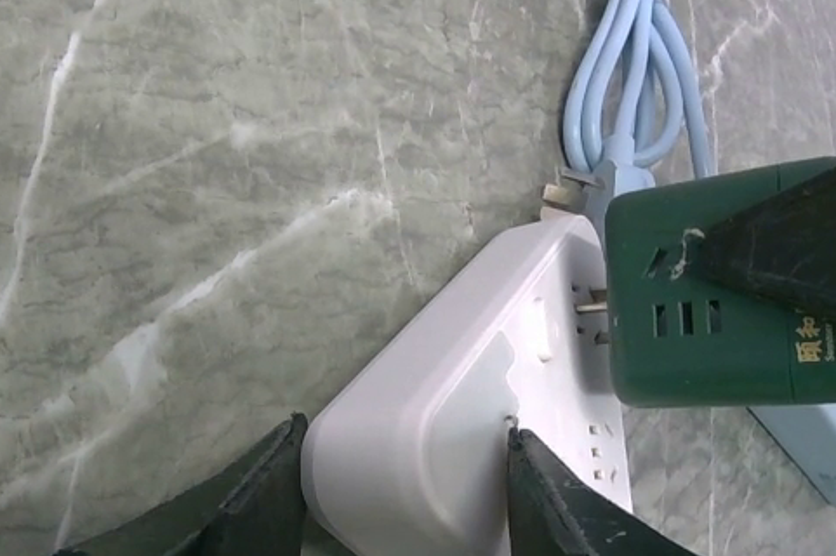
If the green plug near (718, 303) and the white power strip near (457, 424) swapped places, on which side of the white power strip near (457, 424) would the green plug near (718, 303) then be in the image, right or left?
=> left
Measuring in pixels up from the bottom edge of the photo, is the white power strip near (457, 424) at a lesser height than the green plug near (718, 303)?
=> yes
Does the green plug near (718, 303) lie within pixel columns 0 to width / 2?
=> no
